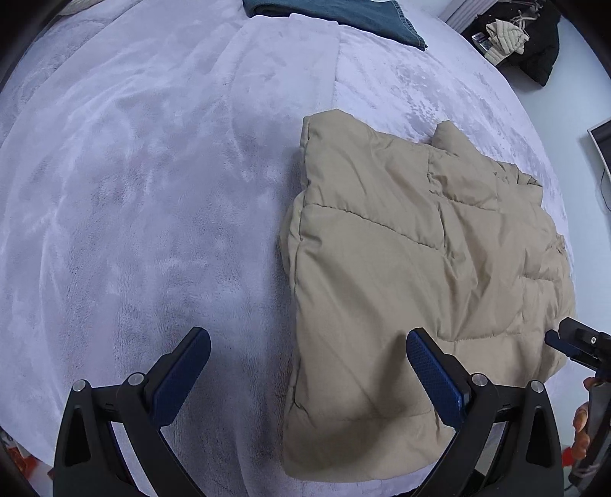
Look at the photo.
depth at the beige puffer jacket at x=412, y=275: 13.1 centimeters
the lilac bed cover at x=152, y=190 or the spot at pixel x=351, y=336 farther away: The lilac bed cover at x=152, y=190
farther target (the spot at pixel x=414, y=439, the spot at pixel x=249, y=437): The spot at pixel x=249, y=437
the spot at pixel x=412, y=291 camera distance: 12.9 centimeters
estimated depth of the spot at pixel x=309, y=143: 13.7 centimeters
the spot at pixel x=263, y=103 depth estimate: 18.5 centimeters
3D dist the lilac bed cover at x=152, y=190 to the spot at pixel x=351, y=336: 17.1 centimeters
